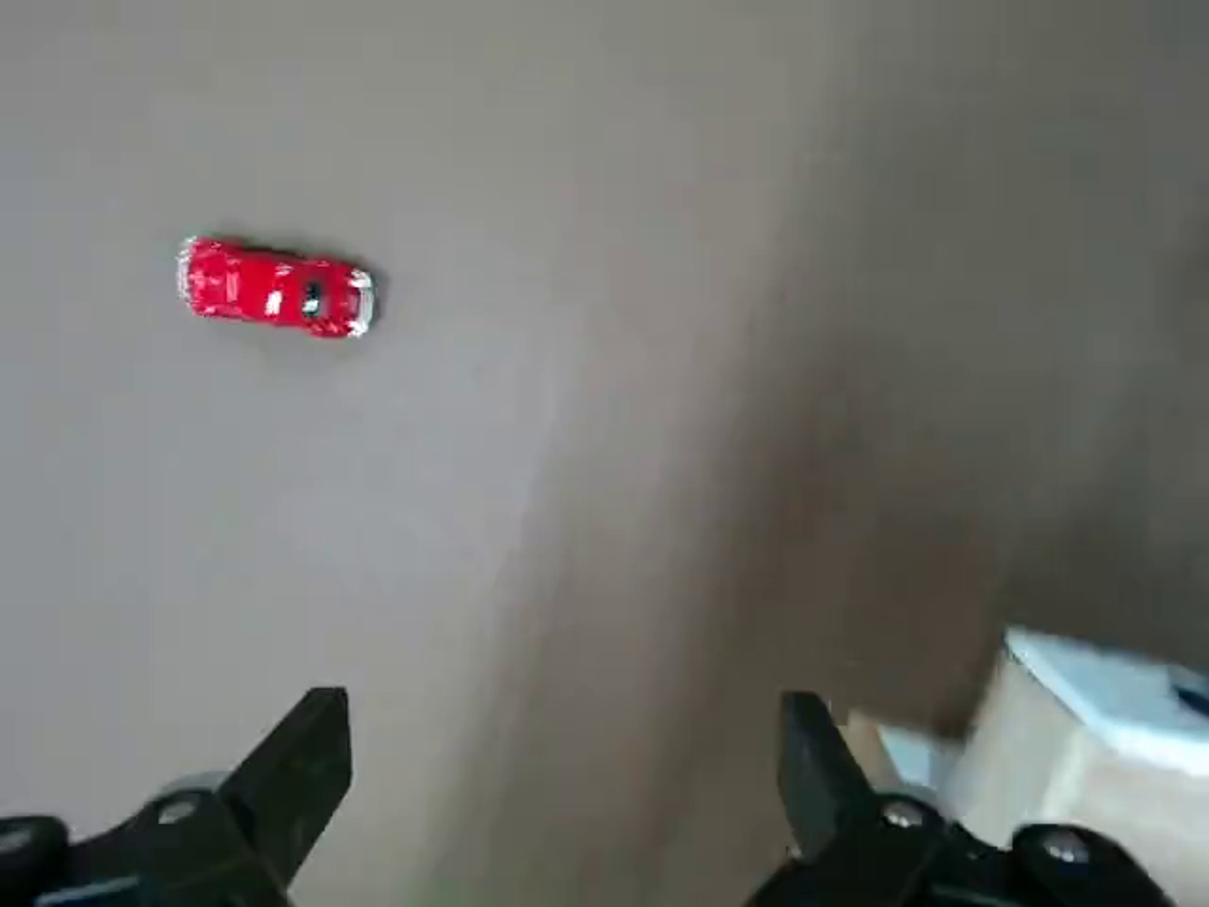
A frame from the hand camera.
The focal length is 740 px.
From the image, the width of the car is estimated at 4 centimeters.
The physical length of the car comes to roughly 12 centimeters.
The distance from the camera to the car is 40 centimeters.
